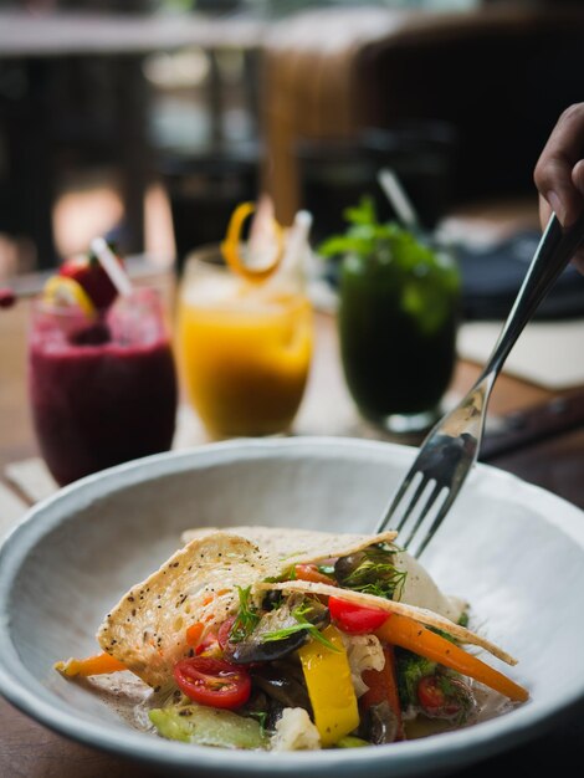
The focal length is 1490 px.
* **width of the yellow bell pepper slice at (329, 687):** 16 mm
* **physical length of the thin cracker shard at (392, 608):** 103 mm
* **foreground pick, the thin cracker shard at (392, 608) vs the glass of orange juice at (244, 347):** The thin cracker shard
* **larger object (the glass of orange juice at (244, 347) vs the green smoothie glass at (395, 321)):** The green smoothie glass
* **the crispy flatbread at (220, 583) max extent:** 127 mm
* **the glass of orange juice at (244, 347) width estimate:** 78 mm
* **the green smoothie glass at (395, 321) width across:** 69 mm
